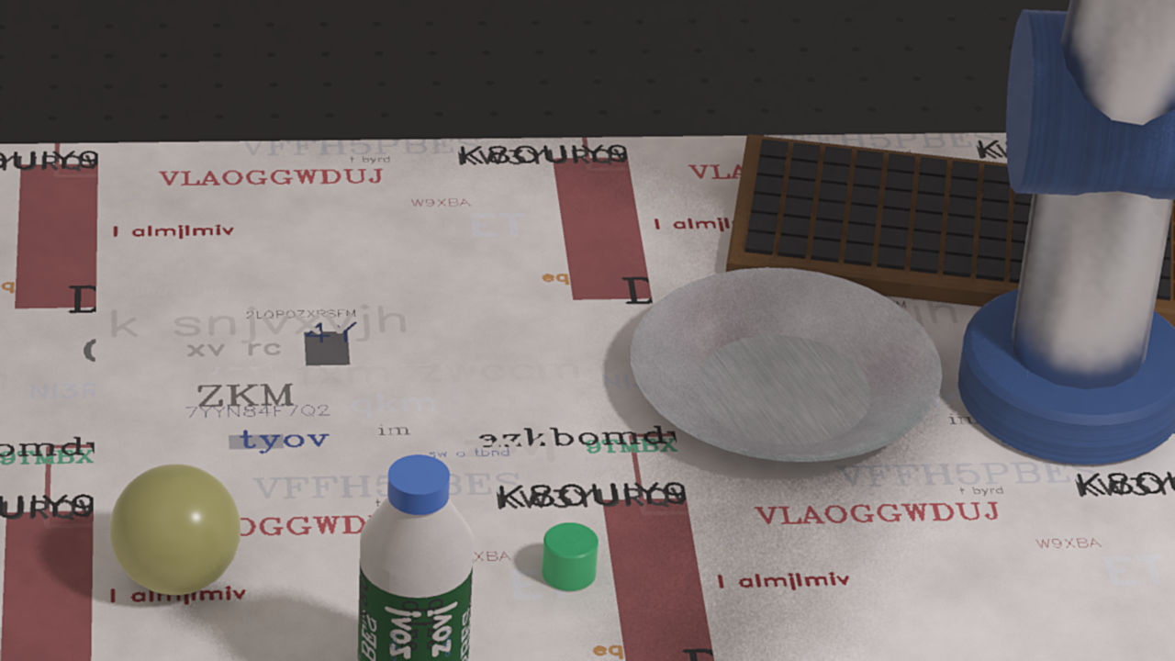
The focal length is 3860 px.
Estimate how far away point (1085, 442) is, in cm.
208.7
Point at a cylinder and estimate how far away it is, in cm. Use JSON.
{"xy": [570, 556], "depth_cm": 198.4}
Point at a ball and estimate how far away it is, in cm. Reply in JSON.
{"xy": [174, 529], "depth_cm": 193.8}
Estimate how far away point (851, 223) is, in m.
2.241
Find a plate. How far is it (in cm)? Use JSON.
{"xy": [786, 364], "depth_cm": 215.1}
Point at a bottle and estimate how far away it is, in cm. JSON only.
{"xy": [415, 569], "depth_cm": 186.0}
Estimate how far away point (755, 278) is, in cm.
218.5
